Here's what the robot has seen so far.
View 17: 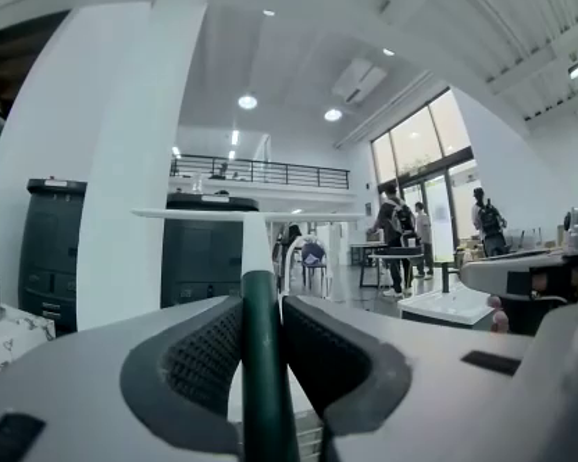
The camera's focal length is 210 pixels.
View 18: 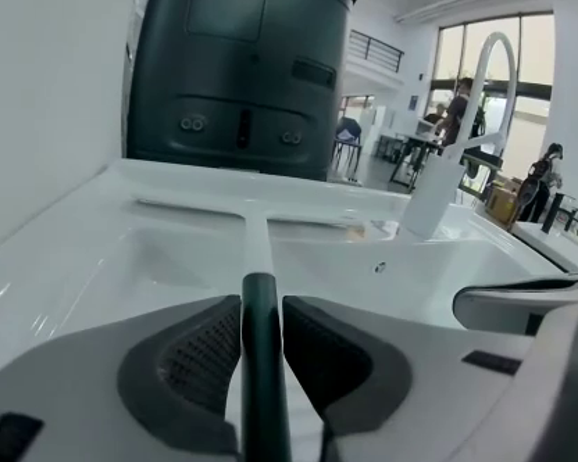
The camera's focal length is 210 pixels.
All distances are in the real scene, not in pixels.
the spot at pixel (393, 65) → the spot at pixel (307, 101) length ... 21 ft
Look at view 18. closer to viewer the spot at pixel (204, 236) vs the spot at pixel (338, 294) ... The spot at pixel (204, 236)
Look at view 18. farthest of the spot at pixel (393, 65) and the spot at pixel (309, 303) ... The spot at pixel (393, 65)
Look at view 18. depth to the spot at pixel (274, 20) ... 1 ft
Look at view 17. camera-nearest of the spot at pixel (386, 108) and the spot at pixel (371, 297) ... The spot at pixel (371, 297)
